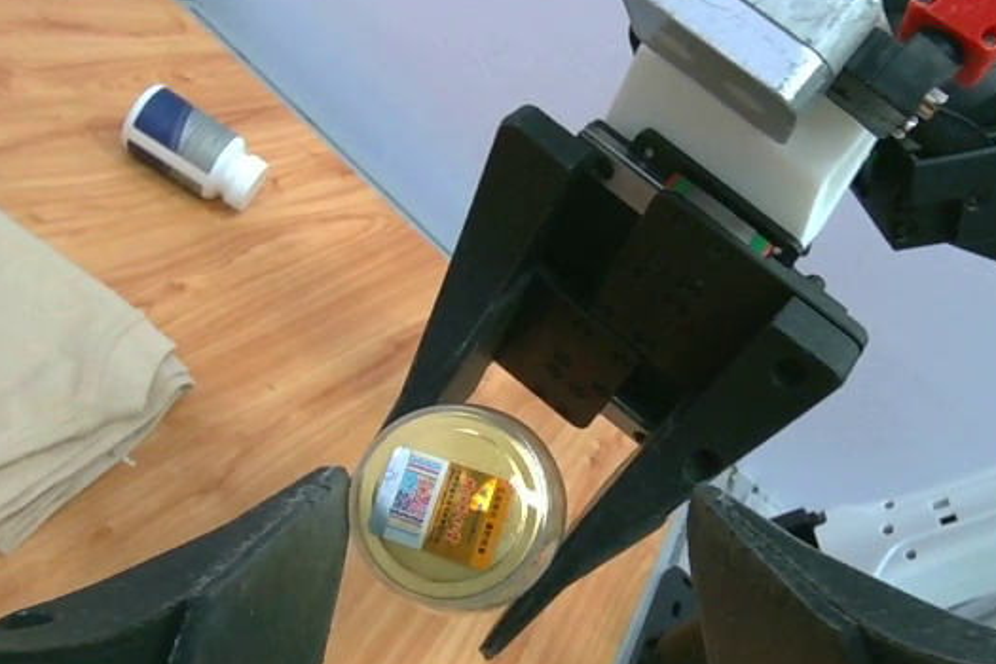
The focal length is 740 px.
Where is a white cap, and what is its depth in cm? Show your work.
Position in the image: (243, 181)
Opposite edges: (224, 198), (261, 162)
Size in pixels = sqrt((261 - 224)^2 + (198 - 162)^2) = 52 px
Actual size ≈ 3.6 cm
Depth = focal length * actual size / size in pixels = 740 * 3.6 / 52 = 51.2 cm
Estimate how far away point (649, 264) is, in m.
0.186
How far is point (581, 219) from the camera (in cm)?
19.8
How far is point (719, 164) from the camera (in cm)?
17.6
